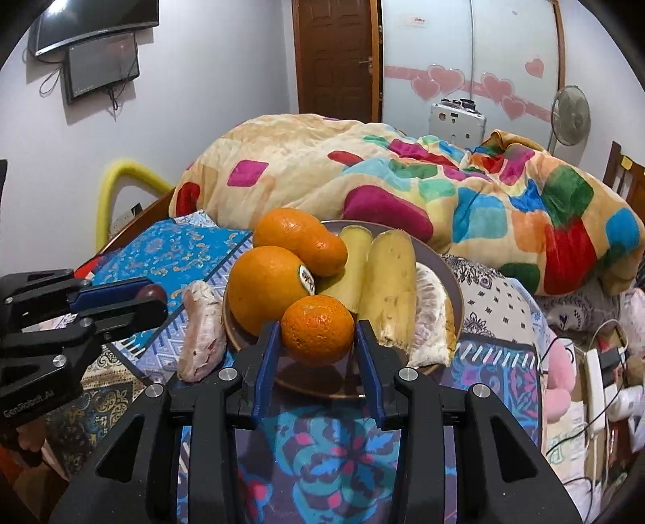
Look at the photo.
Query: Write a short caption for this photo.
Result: A gripper approaches a plate of fruit in a bedroom.
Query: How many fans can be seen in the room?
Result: There is one fan.
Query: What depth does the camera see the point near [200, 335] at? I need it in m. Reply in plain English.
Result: Its depth is about 0.155 metres.
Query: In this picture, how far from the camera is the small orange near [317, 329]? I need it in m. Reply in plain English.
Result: I'd estimate 0.109 metres.
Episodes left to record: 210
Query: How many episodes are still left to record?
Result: There are 210 episodes left to record.
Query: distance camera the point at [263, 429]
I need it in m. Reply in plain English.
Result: I'd say 0.128 metres.
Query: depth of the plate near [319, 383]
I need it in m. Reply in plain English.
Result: 0.136 metres or so.
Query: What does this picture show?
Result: A black gripper reaches toward a plate of fruit on a patterned cloth, with a colorful blanket, a wooden door and a small fan behind it.
